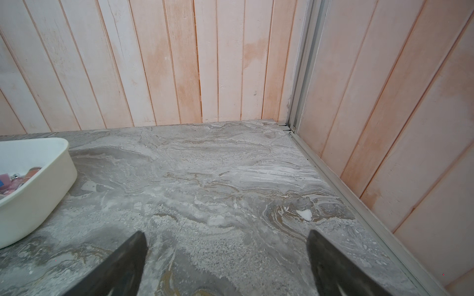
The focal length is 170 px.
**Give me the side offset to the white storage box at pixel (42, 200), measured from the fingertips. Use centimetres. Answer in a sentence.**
The off-center distance of the white storage box at pixel (42, 200) from the gripper centerline is 25.2 cm to the left.

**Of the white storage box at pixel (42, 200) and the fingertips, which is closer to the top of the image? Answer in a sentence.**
The white storage box at pixel (42, 200) is closer to the top edge than the fingertips.

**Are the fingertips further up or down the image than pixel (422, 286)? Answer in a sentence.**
The fingertips are further up in the image.

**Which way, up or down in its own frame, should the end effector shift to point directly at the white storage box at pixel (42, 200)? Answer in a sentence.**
In gripper coordinates, the vertical direction toward the white storage box at pixel (42, 200) is down.

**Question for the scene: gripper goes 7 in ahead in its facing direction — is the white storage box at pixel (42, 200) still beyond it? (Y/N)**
N

